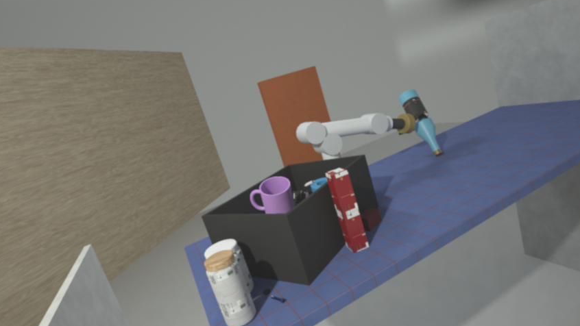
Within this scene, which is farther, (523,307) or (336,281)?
(523,307)

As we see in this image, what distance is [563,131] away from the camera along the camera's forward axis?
1162 mm

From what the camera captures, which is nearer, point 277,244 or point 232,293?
point 232,293

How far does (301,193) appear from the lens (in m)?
1.07

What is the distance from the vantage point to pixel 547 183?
1.73 m

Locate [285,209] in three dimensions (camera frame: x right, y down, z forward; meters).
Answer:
(-0.011, 0.121, 0.876)

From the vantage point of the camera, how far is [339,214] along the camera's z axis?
0.81 m

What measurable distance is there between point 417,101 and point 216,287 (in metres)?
1.10

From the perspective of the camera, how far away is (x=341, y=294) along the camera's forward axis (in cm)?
66.9

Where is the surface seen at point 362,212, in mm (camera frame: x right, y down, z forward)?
(206, 141, 945)

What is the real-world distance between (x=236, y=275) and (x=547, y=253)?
1995 millimetres

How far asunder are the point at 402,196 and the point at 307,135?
14.39 inches

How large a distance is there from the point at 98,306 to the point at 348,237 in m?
0.72

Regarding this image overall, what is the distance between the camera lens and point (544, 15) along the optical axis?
1478 mm

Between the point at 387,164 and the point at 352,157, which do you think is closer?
the point at 352,157

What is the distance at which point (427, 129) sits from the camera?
1.32 metres

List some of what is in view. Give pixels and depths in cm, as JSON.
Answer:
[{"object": "bottle", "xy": [421, 124], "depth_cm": 132.9}, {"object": "jar", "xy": [230, 288], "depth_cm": 64.5}, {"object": "block", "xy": [371, 218], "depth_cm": 89.1}, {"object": "box", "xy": [347, 209], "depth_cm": 78.4}]

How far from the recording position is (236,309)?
653mm
